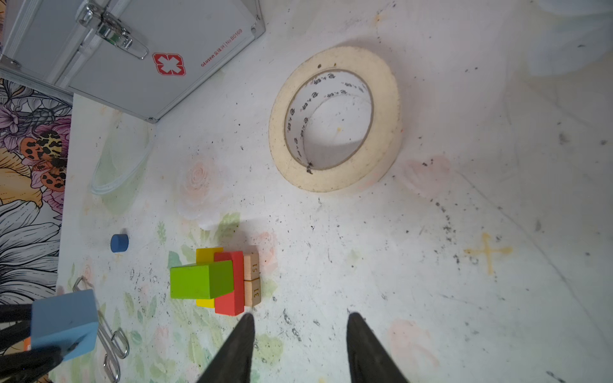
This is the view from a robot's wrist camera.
Relative to where the gripper currently aims, the tape roll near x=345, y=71 lies 2 inches right and 4 inches up.
The straight-line distance between the gripper tips and the red bar near x=230, y=302 is 6 inches.
The forward distance from the fingertips along the gripper's pointing direction to the green bar near x=196, y=281 is 4 inches.
The tape roll sits 7 inches from the camera.
Aligning the TCP with the green bar near x=196, y=281 requires a shift to the left.
From the fingertips, the distance to the light blue cube comes to 7 inches.
